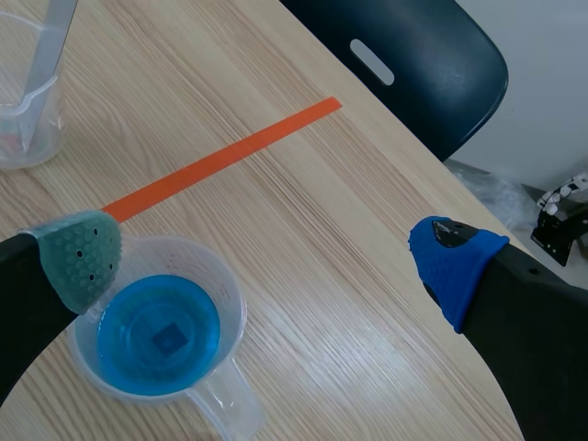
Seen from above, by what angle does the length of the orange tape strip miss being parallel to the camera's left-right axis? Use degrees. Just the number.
43
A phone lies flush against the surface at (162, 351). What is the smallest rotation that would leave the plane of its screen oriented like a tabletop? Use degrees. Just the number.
8
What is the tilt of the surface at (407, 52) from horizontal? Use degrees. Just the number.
74
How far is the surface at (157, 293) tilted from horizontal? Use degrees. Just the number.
46
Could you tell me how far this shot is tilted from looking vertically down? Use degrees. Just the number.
33
